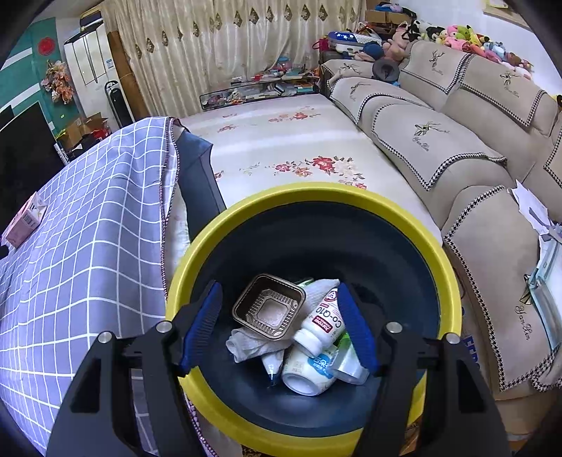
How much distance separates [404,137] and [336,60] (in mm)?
1228

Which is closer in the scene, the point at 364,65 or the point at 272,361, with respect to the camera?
the point at 272,361

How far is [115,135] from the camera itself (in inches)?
9.77

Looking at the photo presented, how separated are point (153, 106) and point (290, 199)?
281.0cm

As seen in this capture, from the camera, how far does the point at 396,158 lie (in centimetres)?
90.7

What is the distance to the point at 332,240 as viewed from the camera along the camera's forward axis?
23.5 centimetres

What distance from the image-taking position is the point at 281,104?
1739 millimetres

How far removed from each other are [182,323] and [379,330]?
81 mm

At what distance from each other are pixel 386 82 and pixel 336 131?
0.804 metres

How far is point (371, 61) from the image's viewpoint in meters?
1.330

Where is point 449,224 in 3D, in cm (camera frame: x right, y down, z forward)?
(61.4, -2.2, 59.8)

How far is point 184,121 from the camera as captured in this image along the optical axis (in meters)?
1.911

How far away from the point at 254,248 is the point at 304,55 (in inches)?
104.82

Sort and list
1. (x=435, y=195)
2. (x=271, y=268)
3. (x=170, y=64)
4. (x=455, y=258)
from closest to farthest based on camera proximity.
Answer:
(x=271, y=268), (x=455, y=258), (x=435, y=195), (x=170, y=64)

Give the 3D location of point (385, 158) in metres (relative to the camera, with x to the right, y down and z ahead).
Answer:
(0.579, -0.392, 1.028)

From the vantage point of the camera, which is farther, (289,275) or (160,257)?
(289,275)

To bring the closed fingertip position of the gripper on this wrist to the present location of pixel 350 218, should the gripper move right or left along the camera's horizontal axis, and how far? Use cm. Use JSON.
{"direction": "right", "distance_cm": 7.1}

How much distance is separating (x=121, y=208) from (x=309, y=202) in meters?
0.194

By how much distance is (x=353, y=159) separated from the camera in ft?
3.441

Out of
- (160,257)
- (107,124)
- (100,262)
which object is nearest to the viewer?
(100,262)

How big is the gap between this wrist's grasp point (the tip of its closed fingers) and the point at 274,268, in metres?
0.129

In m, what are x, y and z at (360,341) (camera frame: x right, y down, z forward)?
(0.034, 0.046, 0.078)

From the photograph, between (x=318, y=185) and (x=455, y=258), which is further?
(x=455, y=258)

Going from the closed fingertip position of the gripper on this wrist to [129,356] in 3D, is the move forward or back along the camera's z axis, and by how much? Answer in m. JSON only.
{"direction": "back", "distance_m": 0.073}

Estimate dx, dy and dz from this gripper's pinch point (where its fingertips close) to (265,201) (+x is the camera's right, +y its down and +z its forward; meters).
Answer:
(-0.014, -0.065, 0.077)

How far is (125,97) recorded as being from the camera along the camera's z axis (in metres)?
1.496

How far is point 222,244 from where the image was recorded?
0.644ft
